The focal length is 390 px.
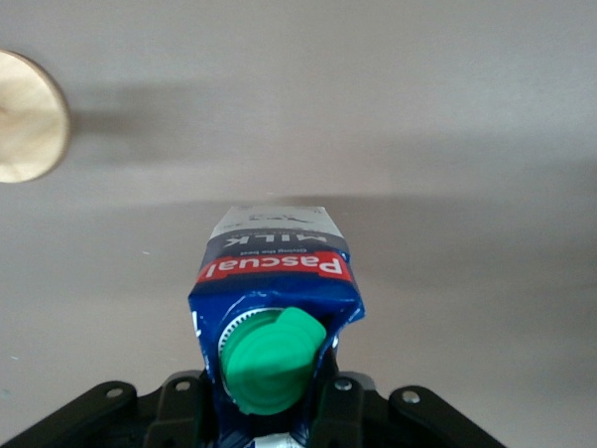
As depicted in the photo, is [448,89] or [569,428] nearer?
[448,89]

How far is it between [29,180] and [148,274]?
0.495 ft

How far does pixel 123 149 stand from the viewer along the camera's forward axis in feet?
1.254

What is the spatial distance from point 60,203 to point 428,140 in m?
0.379

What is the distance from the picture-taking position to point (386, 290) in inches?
16.28

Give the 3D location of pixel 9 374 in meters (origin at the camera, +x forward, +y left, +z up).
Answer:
(0.445, 0.335, -0.175)

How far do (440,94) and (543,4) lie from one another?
0.388 feet

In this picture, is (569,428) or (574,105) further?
(569,428)

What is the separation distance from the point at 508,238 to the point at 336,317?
344mm

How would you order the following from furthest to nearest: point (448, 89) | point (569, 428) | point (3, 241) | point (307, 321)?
point (569, 428)
point (3, 241)
point (448, 89)
point (307, 321)

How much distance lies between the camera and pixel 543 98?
366 mm

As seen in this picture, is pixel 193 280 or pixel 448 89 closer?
pixel 448 89

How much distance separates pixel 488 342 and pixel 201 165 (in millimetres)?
367

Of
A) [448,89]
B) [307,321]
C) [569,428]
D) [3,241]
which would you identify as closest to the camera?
[307,321]

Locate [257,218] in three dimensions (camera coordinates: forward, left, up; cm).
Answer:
(19.7, 2.1, 0.3)

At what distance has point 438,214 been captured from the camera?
1.291 feet

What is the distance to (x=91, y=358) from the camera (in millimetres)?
438

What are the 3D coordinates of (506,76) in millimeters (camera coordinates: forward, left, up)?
(362, -198, 140)

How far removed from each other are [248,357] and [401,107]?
0.317 m

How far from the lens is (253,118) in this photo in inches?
14.72

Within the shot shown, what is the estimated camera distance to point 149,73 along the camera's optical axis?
365 millimetres

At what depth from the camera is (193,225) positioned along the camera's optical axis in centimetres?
40.0

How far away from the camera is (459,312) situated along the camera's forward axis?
16.50 inches
